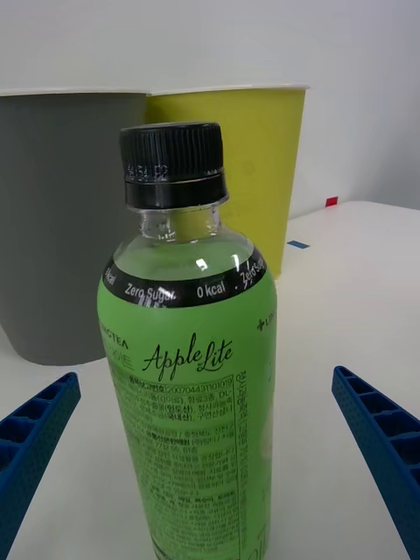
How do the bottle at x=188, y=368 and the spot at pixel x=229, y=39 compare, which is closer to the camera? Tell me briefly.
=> The bottle at x=188, y=368 is nearer.
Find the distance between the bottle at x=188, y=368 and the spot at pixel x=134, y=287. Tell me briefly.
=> About 2.8 centimetres apart.
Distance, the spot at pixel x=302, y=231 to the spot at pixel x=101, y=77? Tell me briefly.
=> Around 41.1 centimetres, point to point.
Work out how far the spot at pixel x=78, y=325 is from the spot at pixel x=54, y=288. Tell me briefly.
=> I'd say 4.3 centimetres.
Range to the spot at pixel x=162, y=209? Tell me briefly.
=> The spot at pixel x=162, y=209 sits about 9.6 centimetres away.
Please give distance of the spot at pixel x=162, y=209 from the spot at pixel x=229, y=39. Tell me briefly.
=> roughly 52.6 centimetres
